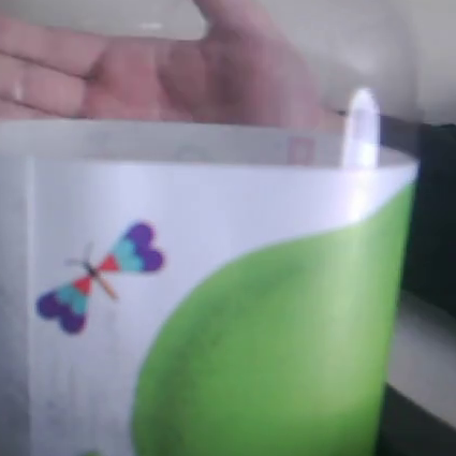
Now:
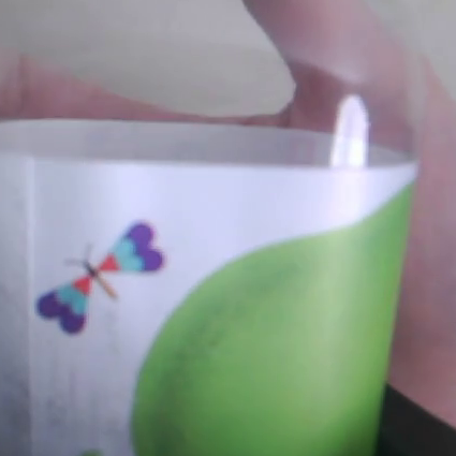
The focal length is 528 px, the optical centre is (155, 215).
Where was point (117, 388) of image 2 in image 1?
moved
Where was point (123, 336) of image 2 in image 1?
moved
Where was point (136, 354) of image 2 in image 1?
moved
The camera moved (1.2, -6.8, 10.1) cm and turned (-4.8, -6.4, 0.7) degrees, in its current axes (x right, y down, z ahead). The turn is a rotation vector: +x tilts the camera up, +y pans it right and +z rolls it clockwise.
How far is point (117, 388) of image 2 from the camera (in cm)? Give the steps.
In image 1: it moved, so can't triangulate
Depth by eye ≈ 5.7 cm
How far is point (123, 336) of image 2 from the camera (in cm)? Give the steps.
In image 1: it moved, so can't triangulate
Depth by eye ≈ 5.6 cm
